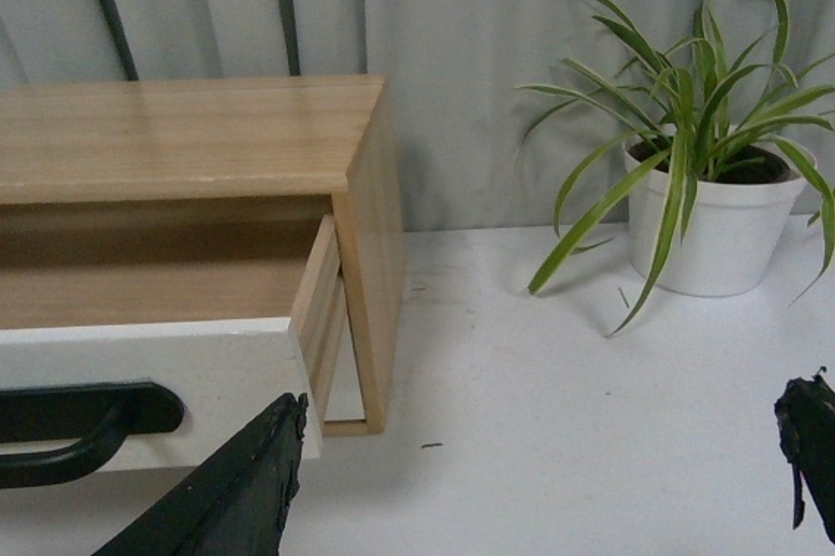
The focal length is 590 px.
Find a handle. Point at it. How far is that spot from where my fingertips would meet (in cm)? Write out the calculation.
Where the fingertips would meet: at (517, 399), depth ≈ 10.0 cm
Handle: at (74, 422), depth ≈ 24.3 cm
Forward = object depth − fingertip depth = 24.3 − 10.0 = 14.3 cm
Right of the fingertips ≈ -17.5 cm
Down from the fingertips ≈ 4.3 cm
Distance = √(forward² + right² + down²) = √(14.3² + (-17.5)² + 4.3²) = 23.0 cm
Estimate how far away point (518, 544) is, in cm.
36.5
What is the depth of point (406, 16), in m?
0.576
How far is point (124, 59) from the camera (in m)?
0.587
